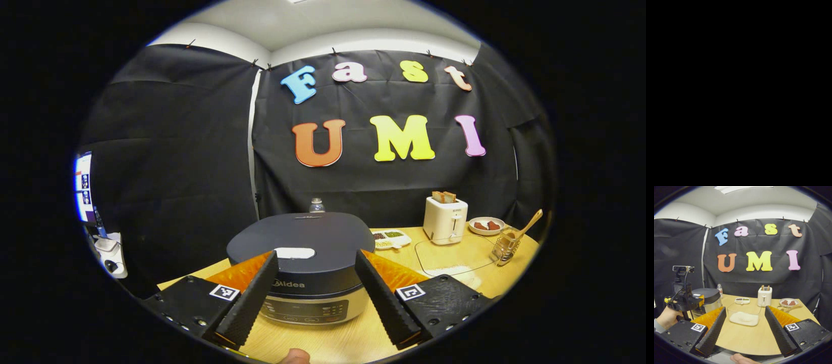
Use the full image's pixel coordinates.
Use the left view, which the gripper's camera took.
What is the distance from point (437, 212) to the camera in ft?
1.462

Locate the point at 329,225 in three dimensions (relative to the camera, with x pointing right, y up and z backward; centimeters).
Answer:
(1.3, -8.0, -26.4)

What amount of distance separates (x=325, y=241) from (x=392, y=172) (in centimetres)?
71.7

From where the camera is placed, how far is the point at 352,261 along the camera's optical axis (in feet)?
0.486

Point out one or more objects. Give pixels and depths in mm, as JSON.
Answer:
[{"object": "toaster", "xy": [445, 220], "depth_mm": 405}, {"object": "rice cooker", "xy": [303, 262], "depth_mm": 150}]

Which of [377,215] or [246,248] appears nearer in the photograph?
[246,248]

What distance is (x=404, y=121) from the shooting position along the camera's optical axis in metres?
0.772

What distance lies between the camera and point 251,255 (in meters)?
0.160

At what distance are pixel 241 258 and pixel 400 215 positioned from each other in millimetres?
816

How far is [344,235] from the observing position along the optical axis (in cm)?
21.8

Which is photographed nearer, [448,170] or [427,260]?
[427,260]

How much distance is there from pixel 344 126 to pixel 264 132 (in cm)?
51.9

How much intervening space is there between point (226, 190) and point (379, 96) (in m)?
1.114

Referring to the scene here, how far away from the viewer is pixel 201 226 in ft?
2.294

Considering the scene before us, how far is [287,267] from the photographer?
141 mm

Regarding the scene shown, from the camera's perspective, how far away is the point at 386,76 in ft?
2.499

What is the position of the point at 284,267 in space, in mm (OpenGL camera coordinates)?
(-38, -95, -140)

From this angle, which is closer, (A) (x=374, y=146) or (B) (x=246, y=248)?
(B) (x=246, y=248)
